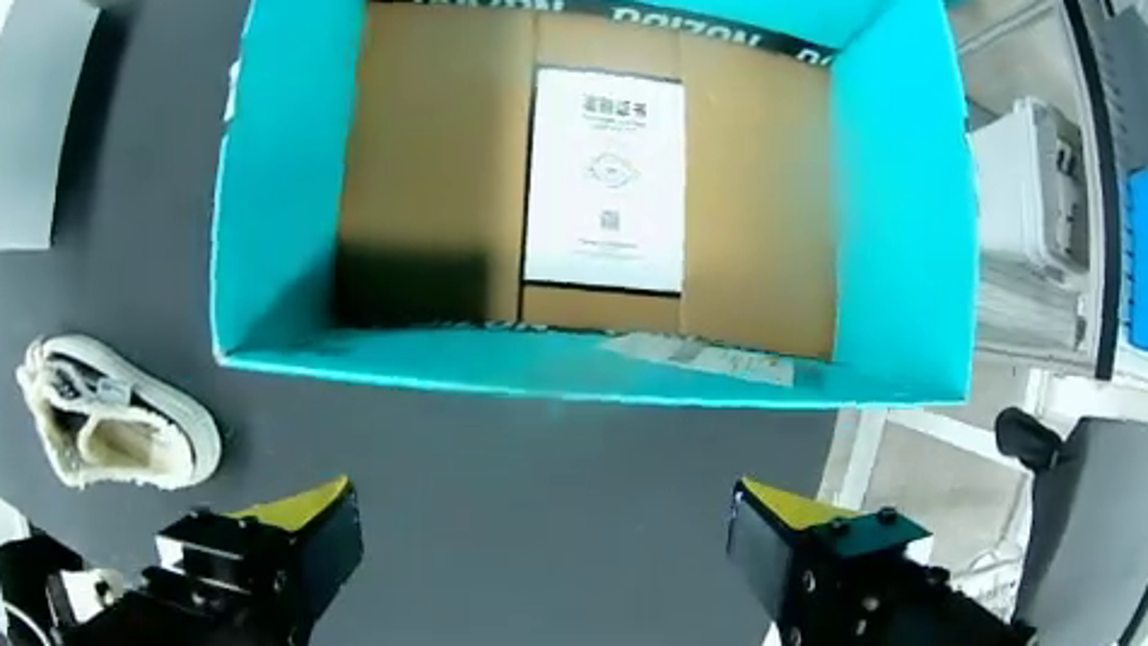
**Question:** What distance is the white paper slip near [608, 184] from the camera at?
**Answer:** About 36 cm.

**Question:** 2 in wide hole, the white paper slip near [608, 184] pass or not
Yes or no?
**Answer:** No.

